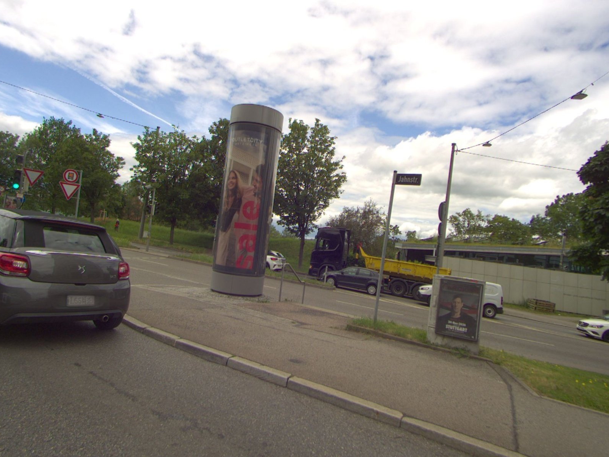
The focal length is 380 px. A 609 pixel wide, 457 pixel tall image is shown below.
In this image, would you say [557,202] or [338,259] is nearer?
[338,259]

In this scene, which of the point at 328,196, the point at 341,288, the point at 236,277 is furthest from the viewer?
the point at 328,196

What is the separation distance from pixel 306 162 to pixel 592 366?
21.9m

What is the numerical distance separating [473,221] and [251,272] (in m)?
65.9

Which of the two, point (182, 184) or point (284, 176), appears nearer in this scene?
point (284, 176)

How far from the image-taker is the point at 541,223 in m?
58.7

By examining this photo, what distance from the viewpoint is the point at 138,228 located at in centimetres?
4438

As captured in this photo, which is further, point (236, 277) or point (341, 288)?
point (341, 288)

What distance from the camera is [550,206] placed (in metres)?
62.6

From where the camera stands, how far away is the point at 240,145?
31.9 ft

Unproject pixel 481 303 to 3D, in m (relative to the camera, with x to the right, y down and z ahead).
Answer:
(2.78, 1.14, 6.00)

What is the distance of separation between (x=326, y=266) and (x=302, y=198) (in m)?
4.97

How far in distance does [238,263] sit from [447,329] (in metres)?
5.32

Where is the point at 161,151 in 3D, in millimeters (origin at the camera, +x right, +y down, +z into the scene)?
(-12511, -6453, 32417)

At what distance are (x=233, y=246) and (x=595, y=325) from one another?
19267mm

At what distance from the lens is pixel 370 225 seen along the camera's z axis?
120 feet

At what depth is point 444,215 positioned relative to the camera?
12274 mm

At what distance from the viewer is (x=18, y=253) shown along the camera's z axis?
3.77 meters

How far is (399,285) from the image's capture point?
24697 mm

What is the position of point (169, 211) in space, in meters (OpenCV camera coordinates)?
(-12.24, -1.46, 33.50)

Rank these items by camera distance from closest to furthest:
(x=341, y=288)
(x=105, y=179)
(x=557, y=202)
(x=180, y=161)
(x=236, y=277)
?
(x=236, y=277), (x=341, y=288), (x=180, y=161), (x=105, y=179), (x=557, y=202)

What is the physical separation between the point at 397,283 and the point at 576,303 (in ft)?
56.2

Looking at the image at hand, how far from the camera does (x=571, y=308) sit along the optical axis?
30.8 m
